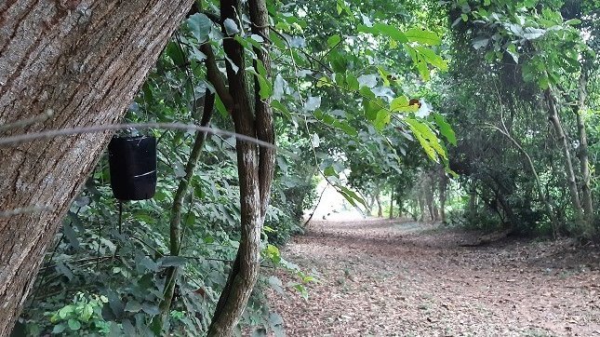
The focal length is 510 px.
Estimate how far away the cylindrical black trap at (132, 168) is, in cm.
155.5
